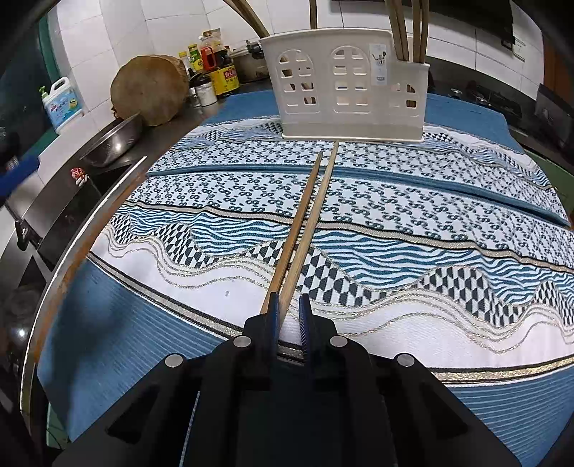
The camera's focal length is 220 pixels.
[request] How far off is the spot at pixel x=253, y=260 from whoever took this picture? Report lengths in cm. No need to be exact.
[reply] Depth: 16 centimetres.
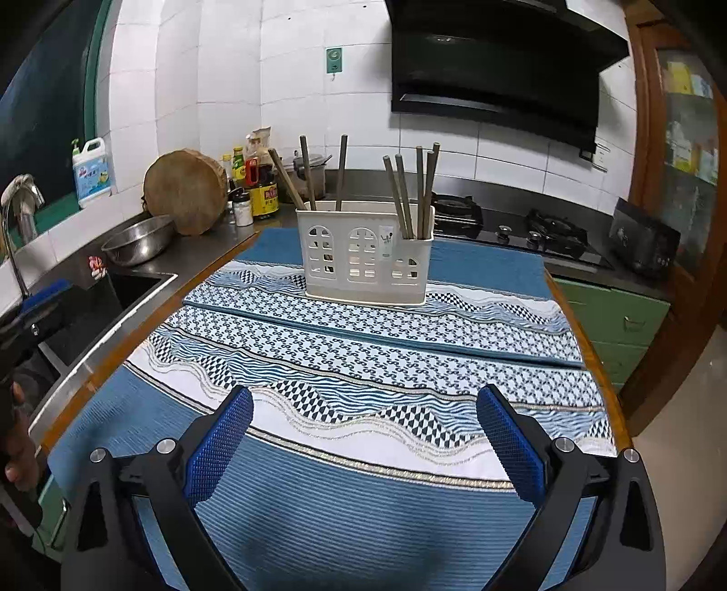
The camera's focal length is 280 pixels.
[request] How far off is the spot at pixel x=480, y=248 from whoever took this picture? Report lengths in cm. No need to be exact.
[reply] Depth: 57 centimetres.
